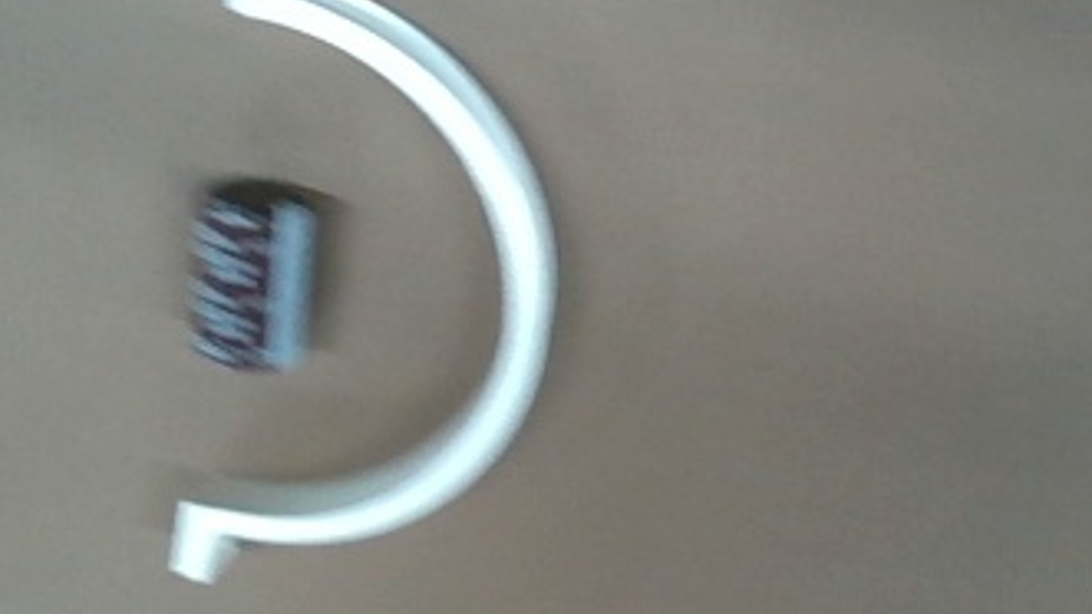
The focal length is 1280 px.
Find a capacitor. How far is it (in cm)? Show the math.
Pixel: (255, 272)
Opposite edges: (245, 371), (260, 184)
Size in pixels = sqrt((260 - 245)**2 + (371 - 184)**2) = 188 px
Real size ~ 5.1 cm
Distance = focal length * real size / size in pixels = 1280 * 5.1 / 188 = 34.7 cm
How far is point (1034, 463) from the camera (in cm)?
38.8
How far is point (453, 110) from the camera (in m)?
0.32
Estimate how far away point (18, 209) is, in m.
0.36
